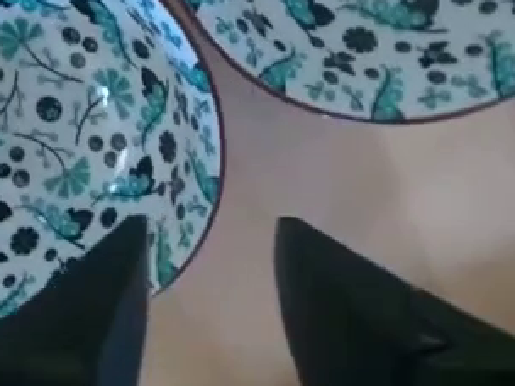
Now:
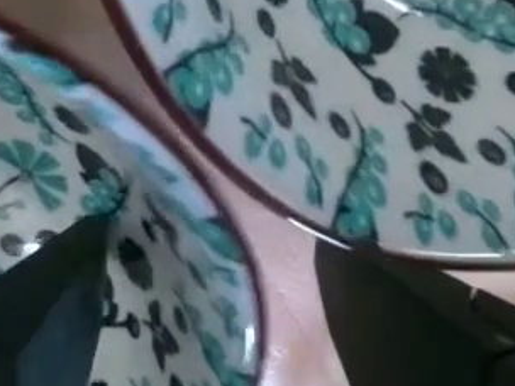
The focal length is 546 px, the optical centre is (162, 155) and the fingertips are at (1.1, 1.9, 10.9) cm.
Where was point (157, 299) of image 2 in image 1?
[176, 164]
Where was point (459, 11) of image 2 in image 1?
[374, 9]
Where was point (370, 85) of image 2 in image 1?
[308, 38]
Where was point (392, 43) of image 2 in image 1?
[329, 21]
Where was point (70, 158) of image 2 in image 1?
[137, 80]
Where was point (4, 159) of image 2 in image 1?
[99, 83]
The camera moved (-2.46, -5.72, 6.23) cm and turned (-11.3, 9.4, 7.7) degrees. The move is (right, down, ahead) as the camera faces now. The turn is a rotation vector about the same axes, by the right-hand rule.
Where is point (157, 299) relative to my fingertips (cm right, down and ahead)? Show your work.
In image 1: (176, 164)
Lens distortion: small
With the camera's turn undone = (176, 164) rotated by (11.3, -9.4, -7.7) degrees = (79, 59)
Disparity in y = 59 - 299 = -240 px
Pixels from centre = 59 - 155 = -96 px
Depth = (focal length * move down - pixels from centre * move ahead) / disparity = (546 * (-5.72) - (-96) * 6.23) / (-240) = (-3123.12 - (-598.08)) / (-240) = -2525.04 / (-240) = 10.5 cm
Right of the camera = (x - centre x) * depth / focal length = (157 - 162) * 10.5 / 546 = -0.1 cm
Down from the camera = (y - centre y) * depth / focal length = (299 - 155) * 10.5 / 546 = 2.8 cm
From the fingertips = (right, down, depth) - fingertips = (-0.1, 2.8, 10.5) - (1.1, 1.9, 10.9) = (-1.2, 0.9, -0.4) cm
Is that point where the fingertips would close? yes
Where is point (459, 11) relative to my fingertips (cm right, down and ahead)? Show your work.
In image 1: (374, 9)
Lens distortion: small
With the camera's turn undone = (374, 9) rotated by (11.3, -9.4, -7.7) degrees = (260, -127)
Disparity in x = 260 - 459 = -199 px
Pixels from centre = 260 - 162 = 98 px
Depth = (focal length * move right - pixels from centre * move ahead) / disparity = (546 * (-2.46) - 98 * 6.23) / (-199) = (-1343.16 - 610.54) / (-199) = -1953.7 / (-199) = 9.8 cm
Right of the camera = (x - centre x) * depth / focal length = (459 - 162) * 9.8 / 546 = 5.3 cm
Down from the camera = (y - centre y) * depth / focal length = (11 - 155) * 9.8 / 546 = -2.6 cm
From the fingertips = (right, down, depth) - fingertips = (5.3, -2.6, 9.8) - (1.1, 1.9, 10.9) = (4.2, -4.5, -1.1) cm
Is that point where the fingertips would close? no
